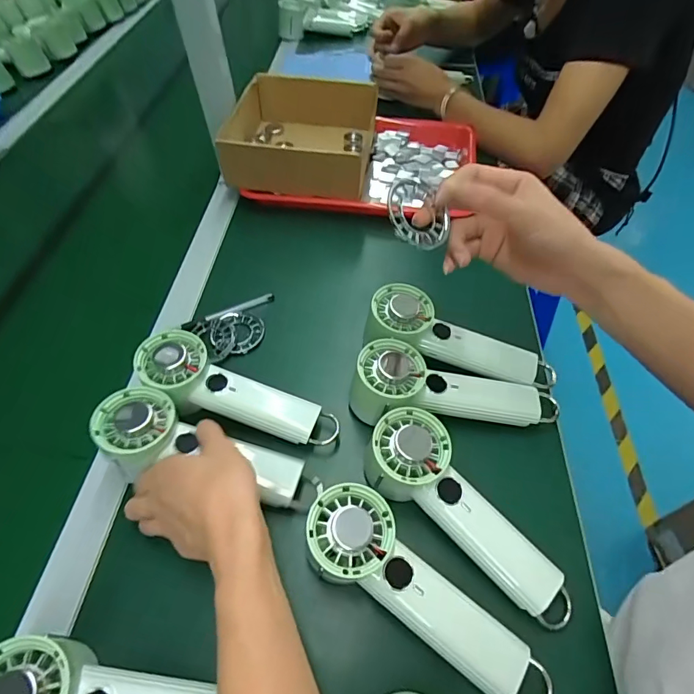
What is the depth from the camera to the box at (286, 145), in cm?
67.2
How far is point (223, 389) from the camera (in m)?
0.387
